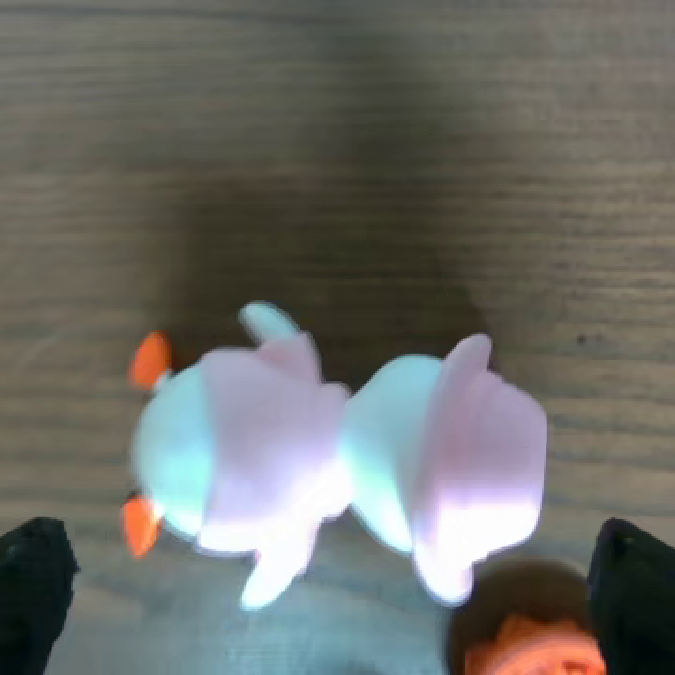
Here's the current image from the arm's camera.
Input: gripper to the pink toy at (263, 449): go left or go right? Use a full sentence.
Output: Aligning the TCP with the pink toy at (263, 449) requires a shift to the left.
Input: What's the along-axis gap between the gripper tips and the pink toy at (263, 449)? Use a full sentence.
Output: The approach-axis offset between the TCP and the pink toy at (263, 449) is 2.0 in.
